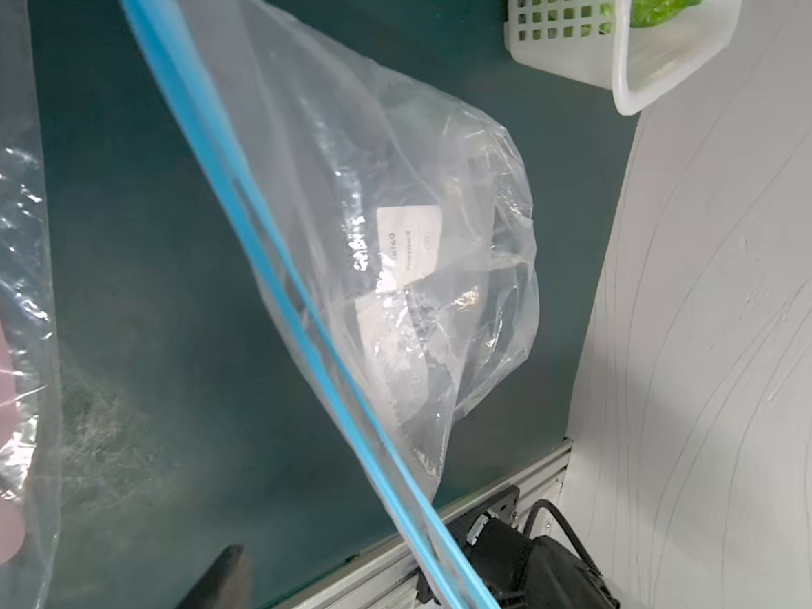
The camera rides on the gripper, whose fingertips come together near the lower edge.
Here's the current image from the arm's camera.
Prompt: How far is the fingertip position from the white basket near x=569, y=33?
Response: 342 mm

